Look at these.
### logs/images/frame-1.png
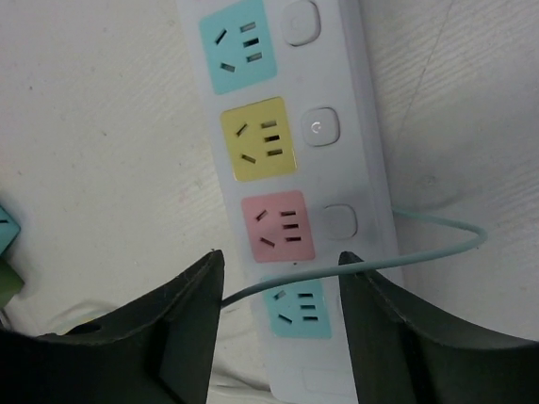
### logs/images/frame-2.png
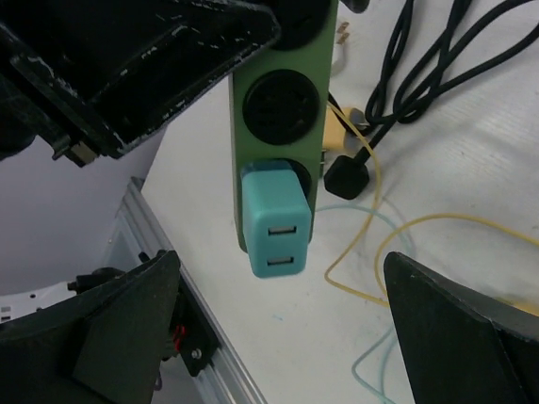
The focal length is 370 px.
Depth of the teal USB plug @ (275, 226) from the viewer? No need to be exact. Depth: 154 millimetres.
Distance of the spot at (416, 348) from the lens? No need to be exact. About 110 millimetres from the camera.
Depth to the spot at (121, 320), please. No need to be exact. About 97 millimetres.
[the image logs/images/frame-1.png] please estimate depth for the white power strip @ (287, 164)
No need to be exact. Around 171 millimetres.
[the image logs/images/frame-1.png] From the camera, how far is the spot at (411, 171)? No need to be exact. The camera is 177 millimetres from the spot at (411, 171).
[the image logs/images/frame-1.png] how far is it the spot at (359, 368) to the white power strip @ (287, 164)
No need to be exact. The distance is about 93 millimetres.
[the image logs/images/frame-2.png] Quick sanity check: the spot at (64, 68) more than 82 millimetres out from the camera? yep
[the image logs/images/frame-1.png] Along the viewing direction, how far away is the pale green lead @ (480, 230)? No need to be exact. 169 millimetres, roughly.
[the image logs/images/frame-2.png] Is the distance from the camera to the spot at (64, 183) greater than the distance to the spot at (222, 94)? yep
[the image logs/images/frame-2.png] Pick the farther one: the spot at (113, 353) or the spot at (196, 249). It would be the spot at (196, 249).
